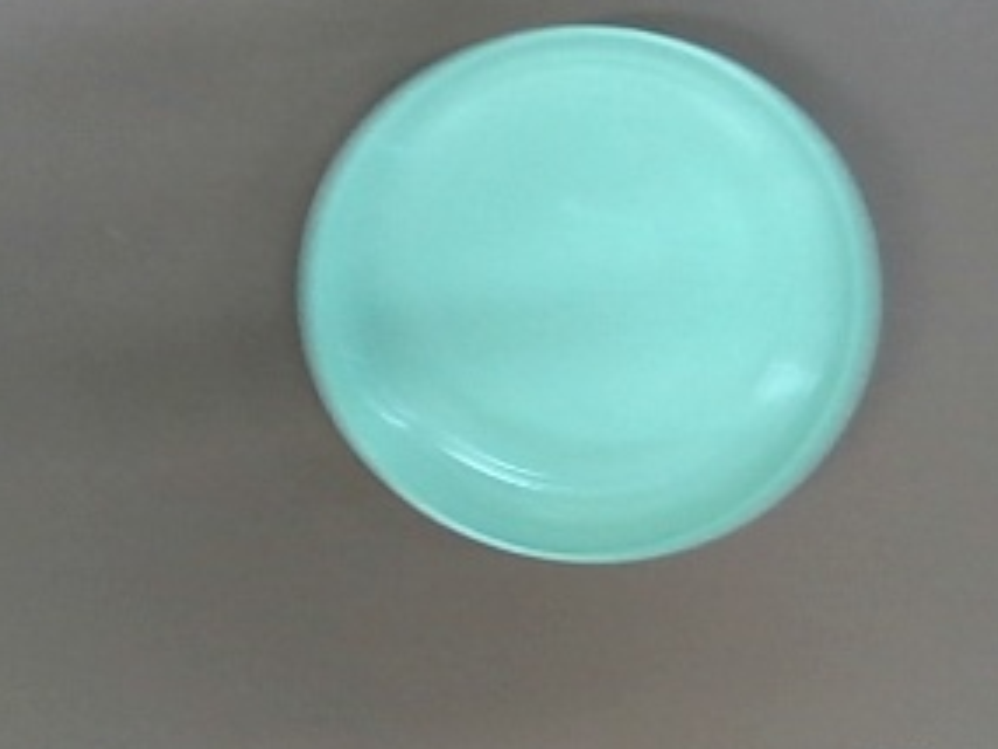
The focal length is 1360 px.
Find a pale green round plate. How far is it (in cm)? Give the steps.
Location: (593, 253)
Edge pixels: (301, 265), (876, 322)
Size in the image = sqrt((876 - 301)**2 + (322 - 265)**2) = 578 px
Physical size ~ 20.1 cm
Distance from the camera = focal length * physical size / size in the image = 1360 * 20.1 / 578 = 47.3 cm
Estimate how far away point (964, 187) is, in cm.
48.1
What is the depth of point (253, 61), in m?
0.478
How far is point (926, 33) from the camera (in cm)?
46.4
